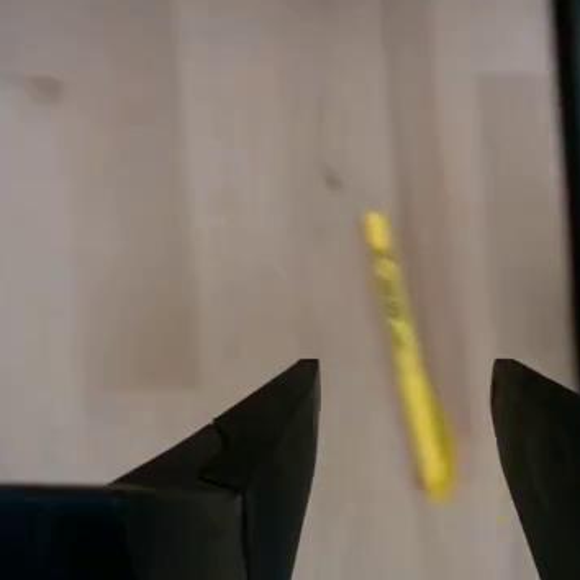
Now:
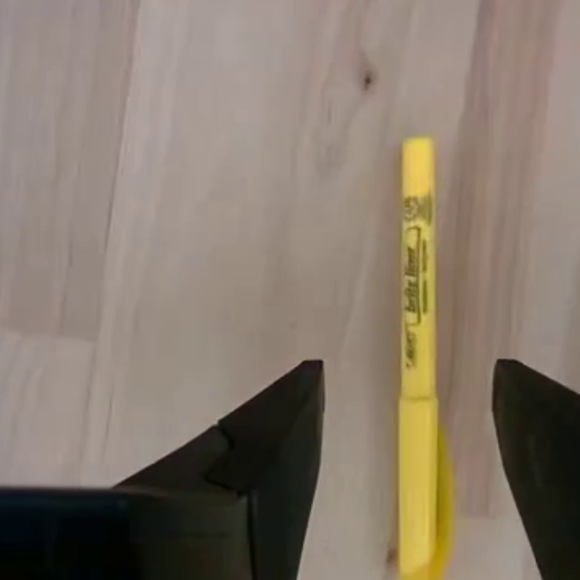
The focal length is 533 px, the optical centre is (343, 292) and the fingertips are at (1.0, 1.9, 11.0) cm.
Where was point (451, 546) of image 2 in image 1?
[455, 461]
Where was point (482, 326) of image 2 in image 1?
[440, 318]
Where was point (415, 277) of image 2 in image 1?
[393, 297]
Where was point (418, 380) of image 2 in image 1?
[407, 357]
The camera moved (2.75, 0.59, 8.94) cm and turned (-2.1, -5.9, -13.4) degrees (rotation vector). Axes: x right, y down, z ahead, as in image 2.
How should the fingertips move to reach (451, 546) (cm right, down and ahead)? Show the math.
In image 1: (455, 461)
Lens distortion: small
Corrected for the turn = (455, 461) rotated by (2.1, 5.9, 13.4) degrees = (471, 471)
Parallax in y = 471 - 546 = -75 px
Pixels from centre = 471 - 292 = 179 px
Depth = (focal length * move down - pixels from centre * move ahead) / parallax = (533 * 0.59 - 179 * 8.94) / (-75) = (314.47 - 1600.26) / (-75) = -1285.79 / (-75) = 17.1 cm
Right of the camera = (x - centre x) * depth / focal length = (451 - 343) * 17.1 / 533 = 3.5 cm
Down from the camera = (y - centre y) * depth / focal length = (546 - 292) * 17.1 / 533 = 8.1 cm
From the fingertips = (right, down, depth) - fingertips = (3.5, 8.1, 17.1) - (1.0, 1.9, 11.0) = (2.5, 6.2, 6.1) cm
Would the fingertips close on that exact spot? no
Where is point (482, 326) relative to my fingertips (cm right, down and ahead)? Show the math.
In image 1: (440, 318)
Lens distortion: small
Corrected for the turn = (440, 318) rotated by (2.1, 5.9, 13.4) degrees = (491, 328)
Parallax in x = 491 - 482 = 9 px, too small to triangulate
Depth ≈ 17.2 cm
Right of the camera = (x - centre x) * depth / focal length = (482 - 343) * 17.2 / 533 = 4.5 cm
Down from the camera = (y - centre y) * depth / focal length = (326 - 292) * 17.2 / 533 = 1.1 cm
From the fingertips = (right, down, depth) - fingertips = (4.5, 1.1, 17.2) - (1.0, 1.9, 11.0) = (3.5, -0.8, 6.2) cm
Would the fingertips close on that exact spot? no
